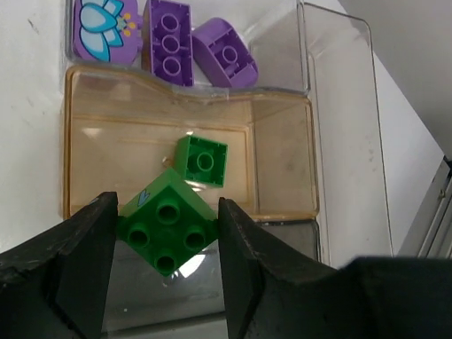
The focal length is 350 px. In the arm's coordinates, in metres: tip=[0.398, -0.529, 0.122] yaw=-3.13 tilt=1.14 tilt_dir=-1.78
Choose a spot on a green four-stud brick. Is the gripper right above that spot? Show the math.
Green four-stud brick: pixel (167, 233)
Spot straight below the gripper: (166, 204)
Gap right in the image ≈ -0.003 m
Gap up in the image ≈ -0.012 m
Image right, in the arm's axes = (cos(yaw), sin(yaw)) = (cos(-3.13), sin(-3.13)) = (-1.000, -0.012)
Image up, in the arm's axes = (-sin(yaw), cos(yaw)) = (0.012, -1.000)
Move = gap right × image right + gap up × image up = -0.003 × (-1.000, -0.012) + (-0.012) × (0.012, -1.000) = (0.003, 0.012) m
Target = tip + move = (0.398, -0.529) + (0.003, 0.012) = (0.401, -0.517) m
Distance to move = √(0.003² + 0.012²) = 0.012 m
Lined up (within 0.02 m)? 0.012 < 0.02, so yes
